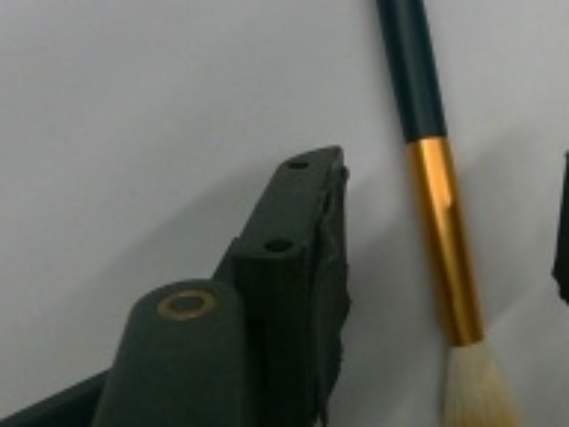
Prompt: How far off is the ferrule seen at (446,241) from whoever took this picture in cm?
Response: I'd say 10.7 centimeters.

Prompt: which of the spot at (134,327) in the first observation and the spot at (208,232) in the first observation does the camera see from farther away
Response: The spot at (208,232) in the first observation lies farther out.

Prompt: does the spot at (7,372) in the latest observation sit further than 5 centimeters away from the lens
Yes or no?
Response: Yes

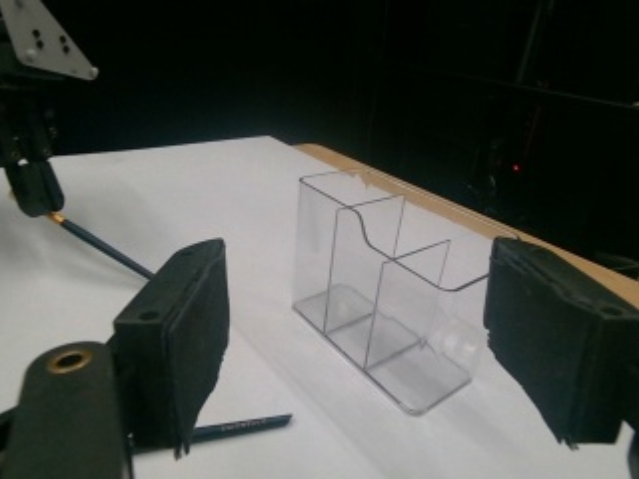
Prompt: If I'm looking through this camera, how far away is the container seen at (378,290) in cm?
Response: Roughly 24.1 centimeters.

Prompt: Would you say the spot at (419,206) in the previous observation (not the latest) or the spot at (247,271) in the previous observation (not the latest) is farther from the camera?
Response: The more distant is the spot at (419,206) in the previous observation (not the latest).

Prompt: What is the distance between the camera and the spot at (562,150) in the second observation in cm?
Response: Estimated at 177.3 centimeters.

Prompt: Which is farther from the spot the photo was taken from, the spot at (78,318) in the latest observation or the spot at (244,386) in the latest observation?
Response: Farther: the spot at (78,318) in the latest observation

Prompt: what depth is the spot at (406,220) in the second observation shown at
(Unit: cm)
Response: The camera is 29.3 centimeters from the spot at (406,220) in the second observation shown.

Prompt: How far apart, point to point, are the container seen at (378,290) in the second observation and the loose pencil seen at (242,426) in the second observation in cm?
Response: That's roughly 10.1 centimeters.

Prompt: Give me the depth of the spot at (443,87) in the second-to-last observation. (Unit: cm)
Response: It's roughly 11.5 centimeters from the lens.

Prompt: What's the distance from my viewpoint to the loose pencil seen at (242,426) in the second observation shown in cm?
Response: Approximately 22.5 centimeters.

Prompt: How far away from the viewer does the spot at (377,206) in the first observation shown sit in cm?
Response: Somewhere near 11.4 centimeters.

